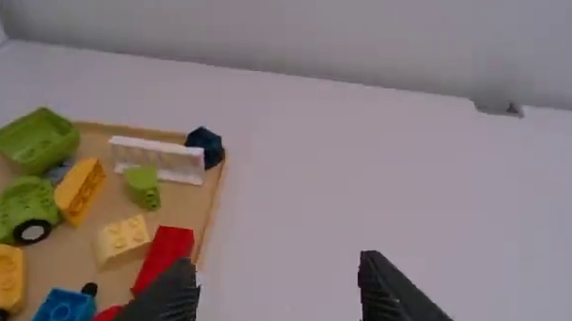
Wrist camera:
forward reach from the jaw tips to the white bar near column 157, row 160: 27.1cm
the wooden tray near column 212, row 192 L/R of the fingertips: left
gripper line-up move for the blue block near column 62, row 318: 15.7cm to the left and 16.8cm down
range to the wooden tray near column 212, row 192: 39.9cm
required lateral move for the open box near column 36, row 139: left
